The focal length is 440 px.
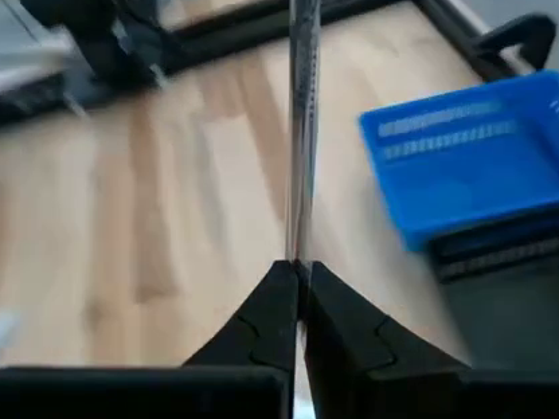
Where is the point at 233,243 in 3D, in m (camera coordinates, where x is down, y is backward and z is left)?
(0.029, -0.366, 0.039)

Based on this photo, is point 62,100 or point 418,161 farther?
point 62,100

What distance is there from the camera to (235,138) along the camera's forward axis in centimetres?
43.4

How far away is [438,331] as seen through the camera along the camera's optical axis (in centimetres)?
29.8

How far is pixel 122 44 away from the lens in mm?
476

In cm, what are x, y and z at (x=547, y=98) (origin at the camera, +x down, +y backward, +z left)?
(-8.5, -34.1, -20.4)

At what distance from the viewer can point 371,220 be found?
0.354 metres

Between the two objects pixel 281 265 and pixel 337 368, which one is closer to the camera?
pixel 337 368

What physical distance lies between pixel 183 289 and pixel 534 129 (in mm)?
312

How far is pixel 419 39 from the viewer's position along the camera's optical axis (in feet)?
1.536

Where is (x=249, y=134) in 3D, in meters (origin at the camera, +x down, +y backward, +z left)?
(-0.074, -0.435, 0.031)

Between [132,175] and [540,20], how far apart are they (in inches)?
15.83

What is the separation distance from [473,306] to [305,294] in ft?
0.825

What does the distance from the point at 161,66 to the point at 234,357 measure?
48.9 centimetres

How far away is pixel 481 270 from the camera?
30.8 centimetres

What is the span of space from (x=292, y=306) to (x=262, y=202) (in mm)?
308

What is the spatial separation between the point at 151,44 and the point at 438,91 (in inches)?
12.37

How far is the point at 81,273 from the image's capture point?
37.6 cm

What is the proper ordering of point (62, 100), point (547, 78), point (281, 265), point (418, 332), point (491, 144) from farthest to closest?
point (62, 100)
point (491, 144)
point (547, 78)
point (418, 332)
point (281, 265)

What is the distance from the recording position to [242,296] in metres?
0.337

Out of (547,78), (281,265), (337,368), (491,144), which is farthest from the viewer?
(491,144)

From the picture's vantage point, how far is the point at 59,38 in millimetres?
604

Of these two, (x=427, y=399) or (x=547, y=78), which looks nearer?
(x=427, y=399)
